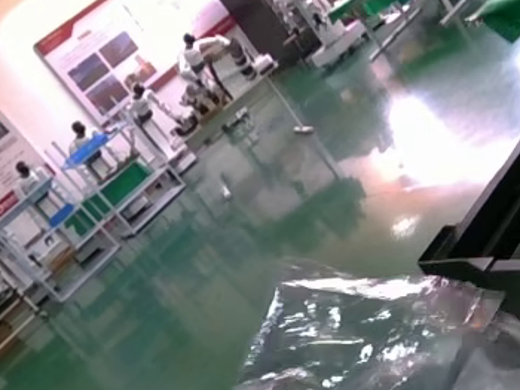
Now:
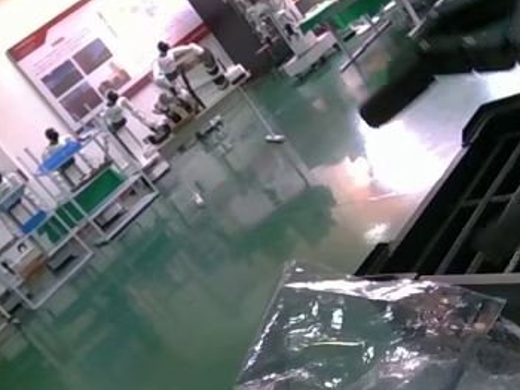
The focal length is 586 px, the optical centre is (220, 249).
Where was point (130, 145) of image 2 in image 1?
[156, 138]
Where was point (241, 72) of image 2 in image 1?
[269, 62]
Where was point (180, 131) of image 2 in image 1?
[207, 123]
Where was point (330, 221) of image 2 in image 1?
[359, 213]
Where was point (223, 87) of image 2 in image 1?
[251, 77]
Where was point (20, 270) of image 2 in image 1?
[47, 263]
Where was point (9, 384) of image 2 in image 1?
[37, 376]
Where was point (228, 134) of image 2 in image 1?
[254, 126]
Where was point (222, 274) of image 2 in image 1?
[250, 267]
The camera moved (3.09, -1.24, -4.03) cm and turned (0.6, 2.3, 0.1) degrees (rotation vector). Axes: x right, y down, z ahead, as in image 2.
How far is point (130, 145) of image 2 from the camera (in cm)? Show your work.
In image 1: (156, 138)
Lens distortion: small
Without the rotation = (156, 138) rotated by (-0.6, -2.3, -0.1) degrees = (132, 144)
Shift in x = 132 − 130 = 2 px, too small to triangulate
Estimated depth ≈ 648.3 cm
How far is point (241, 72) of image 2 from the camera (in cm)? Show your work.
In image 1: (269, 62)
Lens distortion: small
Without the rotation = (269, 62) rotated by (-0.6, -2.3, -0.1) degrees = (245, 69)
Shift in x = 245 − 241 = 4 px, too small to triangulate
Estimated depth ≈ 470.4 cm
